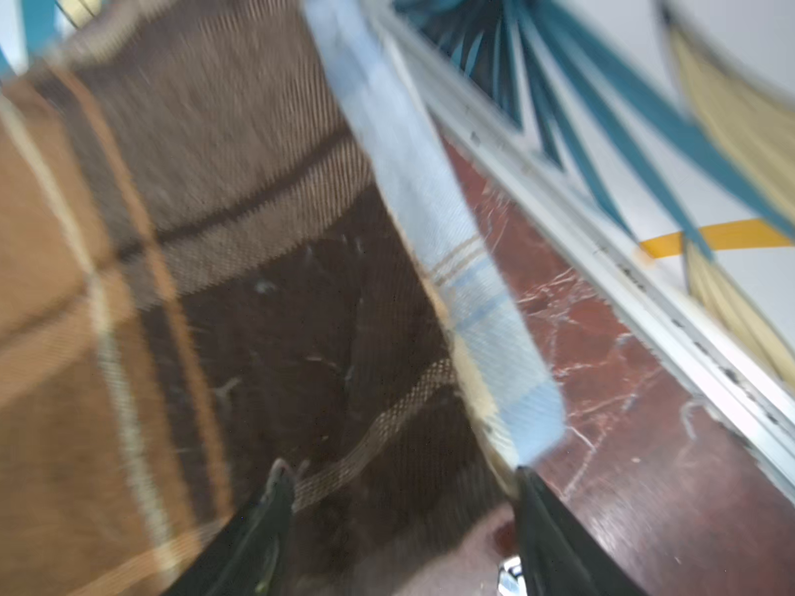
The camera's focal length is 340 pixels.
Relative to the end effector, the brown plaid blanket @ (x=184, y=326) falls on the left.
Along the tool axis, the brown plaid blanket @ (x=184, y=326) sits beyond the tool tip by 2.2 inches.
